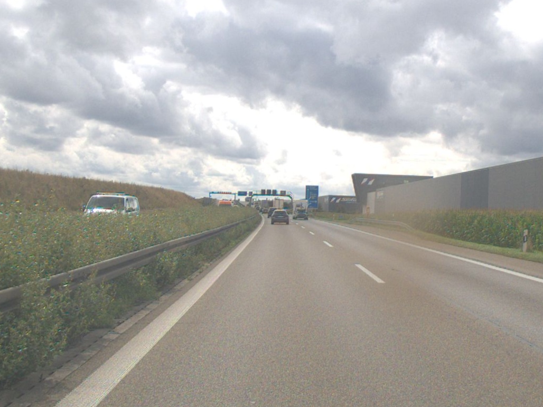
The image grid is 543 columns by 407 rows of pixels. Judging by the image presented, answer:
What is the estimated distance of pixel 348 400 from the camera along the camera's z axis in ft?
23.0

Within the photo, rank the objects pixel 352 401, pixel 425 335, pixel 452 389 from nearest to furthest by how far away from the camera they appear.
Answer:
pixel 352 401
pixel 452 389
pixel 425 335

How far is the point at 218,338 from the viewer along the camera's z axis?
10.3 metres

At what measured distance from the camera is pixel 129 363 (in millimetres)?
8631

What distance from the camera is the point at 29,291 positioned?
7.80m

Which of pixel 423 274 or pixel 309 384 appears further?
pixel 423 274

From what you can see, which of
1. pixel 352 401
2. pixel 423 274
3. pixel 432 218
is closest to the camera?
pixel 352 401

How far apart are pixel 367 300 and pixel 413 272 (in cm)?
720

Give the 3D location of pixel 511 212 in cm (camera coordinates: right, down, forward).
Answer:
(1422, 50, 4999)

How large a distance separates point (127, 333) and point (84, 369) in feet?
7.74

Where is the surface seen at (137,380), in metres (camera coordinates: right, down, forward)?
(-1.21, 1.53, 7.76)

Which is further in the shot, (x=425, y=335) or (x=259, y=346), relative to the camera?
(x=425, y=335)

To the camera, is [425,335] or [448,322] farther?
[448,322]

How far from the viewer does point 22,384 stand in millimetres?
7589

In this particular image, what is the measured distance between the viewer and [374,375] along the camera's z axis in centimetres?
807

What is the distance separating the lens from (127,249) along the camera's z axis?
14036 millimetres

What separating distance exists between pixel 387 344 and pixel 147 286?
598cm

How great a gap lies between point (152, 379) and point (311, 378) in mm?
1461

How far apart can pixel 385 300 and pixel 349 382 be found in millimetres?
7157

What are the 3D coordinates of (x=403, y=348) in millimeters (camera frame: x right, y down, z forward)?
(1498, 1565, 9610)

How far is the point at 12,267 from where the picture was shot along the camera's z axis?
798 centimetres

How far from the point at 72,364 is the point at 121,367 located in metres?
0.63

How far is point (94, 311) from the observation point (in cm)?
1012
